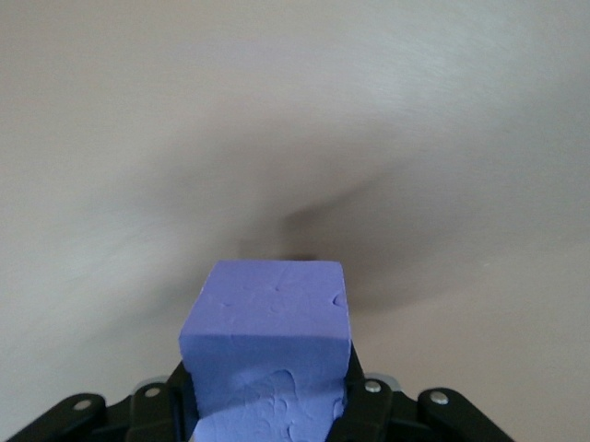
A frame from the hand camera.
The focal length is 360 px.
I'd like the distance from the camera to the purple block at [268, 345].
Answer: 123 mm
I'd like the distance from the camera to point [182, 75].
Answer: 190 mm
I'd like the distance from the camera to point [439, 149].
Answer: 187 mm
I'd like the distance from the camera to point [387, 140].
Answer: 189 mm
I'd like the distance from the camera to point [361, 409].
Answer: 102 mm
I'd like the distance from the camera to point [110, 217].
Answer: 216 mm
